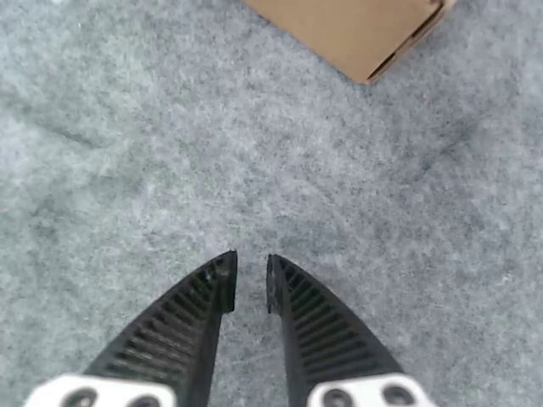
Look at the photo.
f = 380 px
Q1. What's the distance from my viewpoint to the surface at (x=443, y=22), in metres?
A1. 0.160 metres.

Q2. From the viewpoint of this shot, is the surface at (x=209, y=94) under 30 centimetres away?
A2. yes

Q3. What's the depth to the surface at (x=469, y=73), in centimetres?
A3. I'd say 15.9 centimetres.

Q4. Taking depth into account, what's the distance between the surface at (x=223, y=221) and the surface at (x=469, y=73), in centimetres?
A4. 11.8 centimetres or so.

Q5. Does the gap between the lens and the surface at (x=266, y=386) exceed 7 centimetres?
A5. yes

